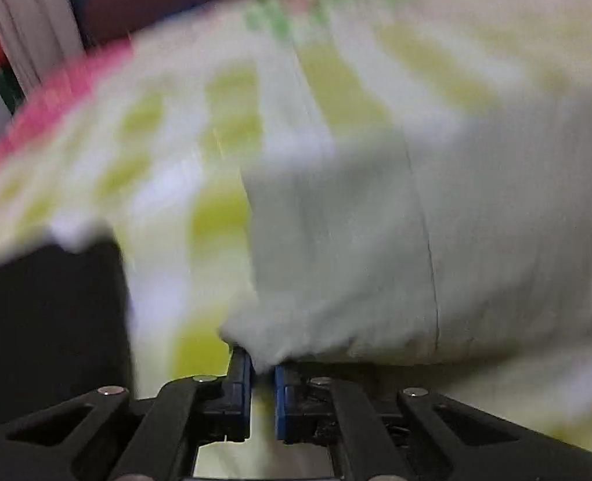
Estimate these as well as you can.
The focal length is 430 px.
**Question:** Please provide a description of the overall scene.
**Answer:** A black two-fingered gripper at the bottom of the view is positioned at the corner of a grey item lying on a patterned yellow-green and white surface. A black item lies to the left, and something pink is visible in the blurred background.

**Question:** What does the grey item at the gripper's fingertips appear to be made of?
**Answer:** It appears to be made of fabric.

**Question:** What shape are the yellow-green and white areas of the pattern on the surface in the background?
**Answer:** They are roughly rectangular, like the squares of a checked pattern.

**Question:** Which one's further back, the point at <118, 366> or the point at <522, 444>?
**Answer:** The point at <118, 366>.

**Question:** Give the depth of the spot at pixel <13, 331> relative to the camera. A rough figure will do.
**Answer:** 21 cm.

